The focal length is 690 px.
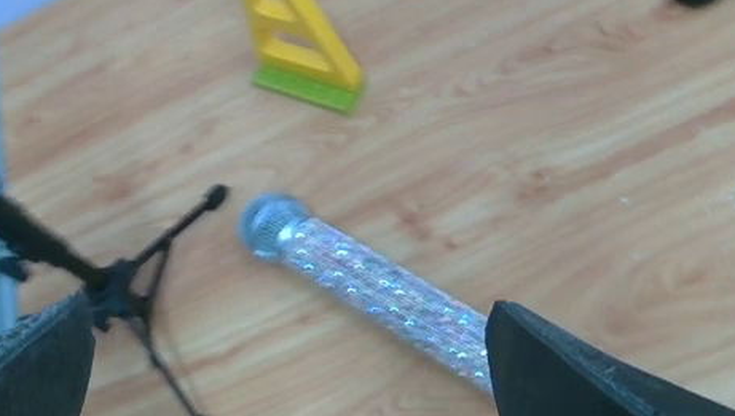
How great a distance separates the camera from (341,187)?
52.6 cm

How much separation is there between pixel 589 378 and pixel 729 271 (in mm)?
384

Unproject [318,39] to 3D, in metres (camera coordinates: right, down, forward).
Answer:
(-0.037, -0.123, 0.505)

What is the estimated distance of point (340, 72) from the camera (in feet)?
1.750

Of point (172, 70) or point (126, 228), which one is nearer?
point (126, 228)

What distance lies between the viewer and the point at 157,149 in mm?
583

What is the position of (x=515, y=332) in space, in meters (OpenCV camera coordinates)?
(0.028, 0.024, 0.134)

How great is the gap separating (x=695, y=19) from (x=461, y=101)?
0.174 meters

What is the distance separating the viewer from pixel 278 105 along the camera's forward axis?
0.576m

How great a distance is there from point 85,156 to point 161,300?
173mm

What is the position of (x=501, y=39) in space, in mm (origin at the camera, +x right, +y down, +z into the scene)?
(103, -132, 557)

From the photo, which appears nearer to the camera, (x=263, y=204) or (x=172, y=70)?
(x=263, y=204)

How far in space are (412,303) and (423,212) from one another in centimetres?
9.1

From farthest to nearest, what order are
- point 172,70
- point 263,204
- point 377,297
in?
point 172,70
point 263,204
point 377,297

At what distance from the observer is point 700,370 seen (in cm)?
41.6

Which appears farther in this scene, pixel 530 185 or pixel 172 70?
pixel 172 70

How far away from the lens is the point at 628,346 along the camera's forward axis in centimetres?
43.0

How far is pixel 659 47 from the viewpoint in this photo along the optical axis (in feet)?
1.711

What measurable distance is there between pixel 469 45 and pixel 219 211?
0.779 ft

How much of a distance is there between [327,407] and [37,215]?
12.59 inches

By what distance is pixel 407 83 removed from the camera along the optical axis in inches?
21.94

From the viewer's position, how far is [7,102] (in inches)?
25.78

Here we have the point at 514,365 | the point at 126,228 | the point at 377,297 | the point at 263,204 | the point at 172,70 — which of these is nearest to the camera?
the point at 514,365
